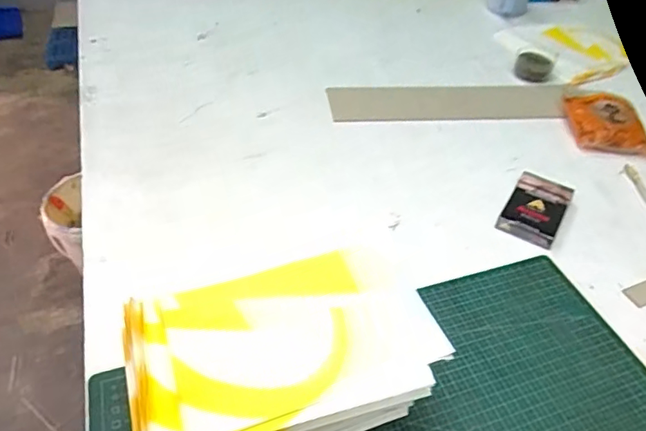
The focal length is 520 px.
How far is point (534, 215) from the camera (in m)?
0.571
